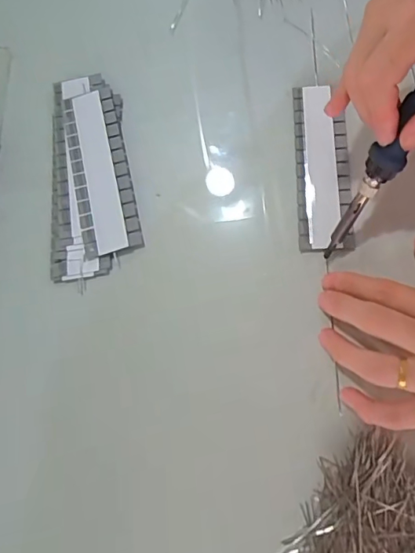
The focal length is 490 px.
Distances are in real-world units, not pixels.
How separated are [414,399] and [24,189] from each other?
0.31m

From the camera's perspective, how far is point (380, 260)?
1.099ft

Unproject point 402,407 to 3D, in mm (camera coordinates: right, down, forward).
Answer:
(114, 71, 297)

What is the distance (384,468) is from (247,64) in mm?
295

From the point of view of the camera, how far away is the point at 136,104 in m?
0.38

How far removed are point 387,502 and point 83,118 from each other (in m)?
0.32

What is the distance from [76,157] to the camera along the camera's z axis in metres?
0.37

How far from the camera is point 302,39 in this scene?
1.180 ft

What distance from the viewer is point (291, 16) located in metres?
0.36

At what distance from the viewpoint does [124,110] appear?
37.8 centimetres

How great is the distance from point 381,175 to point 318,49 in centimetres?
14.4

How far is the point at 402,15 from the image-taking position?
0.22 metres

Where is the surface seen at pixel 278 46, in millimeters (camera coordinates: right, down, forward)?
(56, -188, 366)

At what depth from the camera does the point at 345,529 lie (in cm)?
31.4

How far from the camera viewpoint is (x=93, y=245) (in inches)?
14.26

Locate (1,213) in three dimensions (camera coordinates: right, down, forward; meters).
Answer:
(-0.151, -0.053, 0.391)

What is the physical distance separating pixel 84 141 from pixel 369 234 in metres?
0.22
